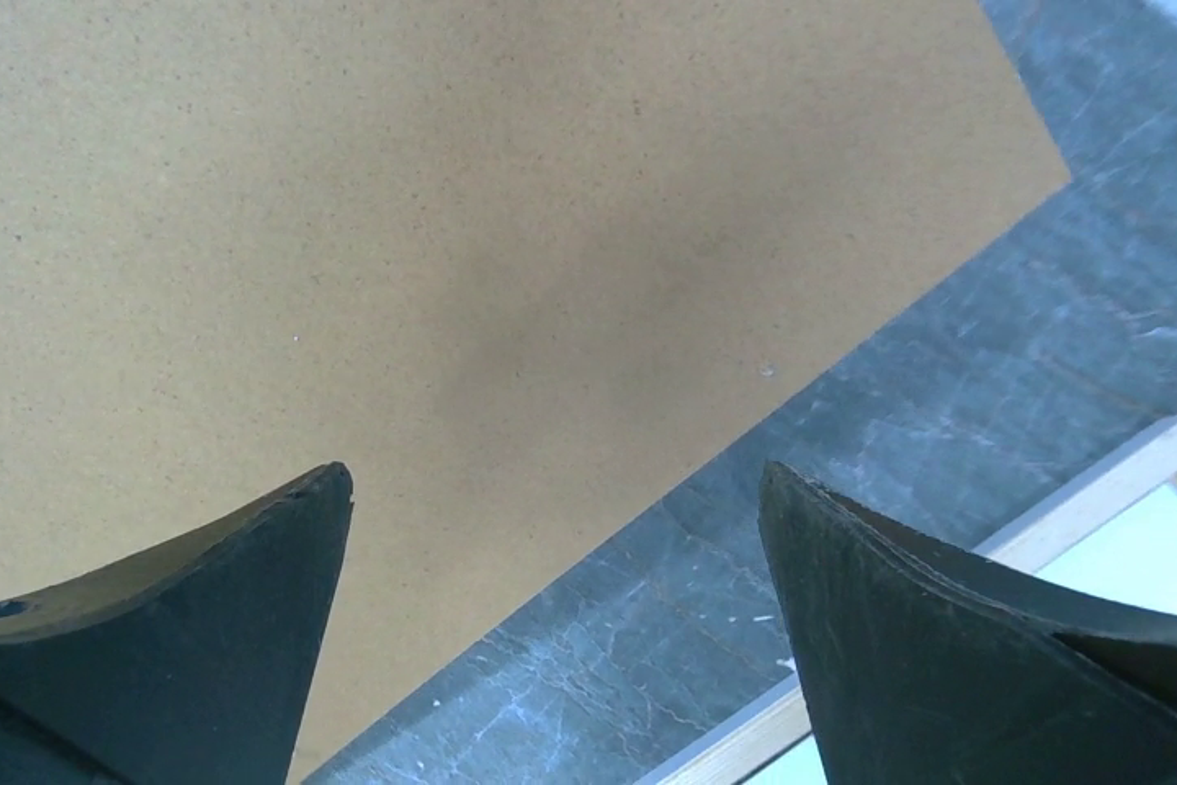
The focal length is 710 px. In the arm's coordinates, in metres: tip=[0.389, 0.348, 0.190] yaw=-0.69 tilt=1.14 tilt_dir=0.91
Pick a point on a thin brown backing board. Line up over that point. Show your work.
Thin brown backing board: at (456, 244)
Going straight down, the gripper lands at: (584, 532)
Gap right in the image ~ -0.021 m
Gap up in the image ~ 0.051 m
Image right, in the arm's axes = (cos(yaw), sin(yaw)) = (cos(-0.69), sin(-0.69)) = (0.771, -0.637)
Image up, in the arm's axes = (-sin(yaw), cos(yaw)) = (0.637, 0.771)
Move = gap right * image right + gap up * image up = -0.021 * (0.771, -0.637) + 0.051 * (0.637, 0.771) = (0.016, 0.053) m
Target = tip + move = (0.389, 0.348) + (0.016, 0.053) = (0.405, 0.401) m
Length of the move = sqrt(0.016**2 + 0.053**2) = 0.055 m
Lined up to begin with (within 0.02 m)? 0.055 >= 0.02, so no
